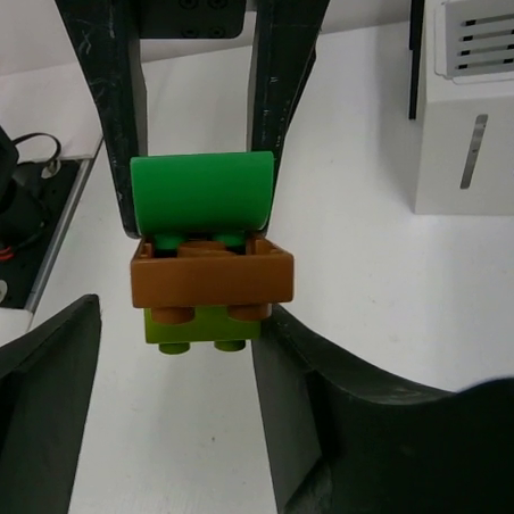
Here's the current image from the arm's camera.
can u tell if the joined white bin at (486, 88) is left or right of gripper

Right.

